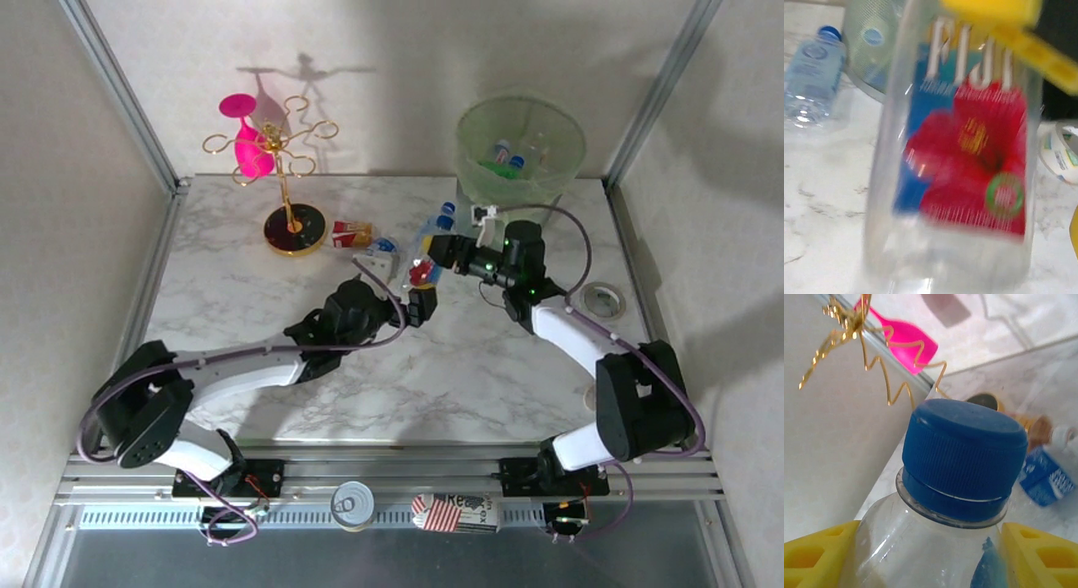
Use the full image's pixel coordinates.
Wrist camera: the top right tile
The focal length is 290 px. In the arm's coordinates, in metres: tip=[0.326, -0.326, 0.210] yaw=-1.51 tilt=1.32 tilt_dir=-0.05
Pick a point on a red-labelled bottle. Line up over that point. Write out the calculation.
Red-labelled bottle: at (972, 159)
Spot straight below the gripper: (925, 217)
Error right in the image ≈ 0.008 m
Error up in the image ≈ 0.013 m
Image right, in the arm's axes = (cos(yaw), sin(yaw)) = (cos(-1.51), sin(-1.51)) = (0.061, -0.998)
Image up, in the arm's axes = (-sin(yaw), cos(yaw)) = (0.998, 0.061)
Move = error right · image right + error up · image up = 0.008 · (0.061, -0.998) + 0.013 · (0.998, 0.061) = (0.013, -0.007) m
Target = tip + move = (0.326, -0.326) + (0.013, -0.007) = (0.339, -0.333) m
Length of the move = √(0.013² + (-0.007)²) = 0.015 m
Lined up to begin with (within 0.02 m)? 0.015 < 0.02, so yes
